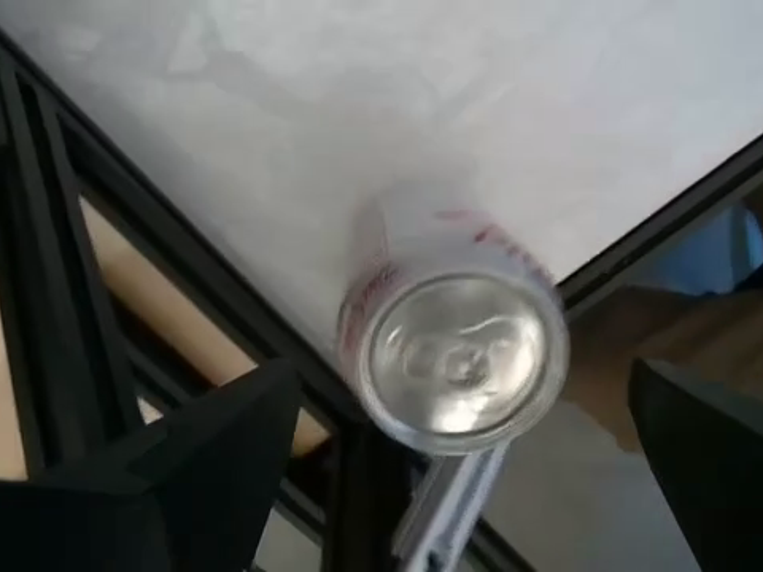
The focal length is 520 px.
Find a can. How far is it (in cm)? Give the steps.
Location: (453, 339)
Edges: (342, 306), (567, 349)
Apparent size = √((567 - 342)² + (349 - 306)²) = 229 px
Actual size ≈ 6.8 cm
Depth = focal length · actual size / apparent size = 520 · 6.8 / 229 = 15.4 cm
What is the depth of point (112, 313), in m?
0.150
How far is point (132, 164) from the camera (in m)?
0.226
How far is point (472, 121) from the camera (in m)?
0.233
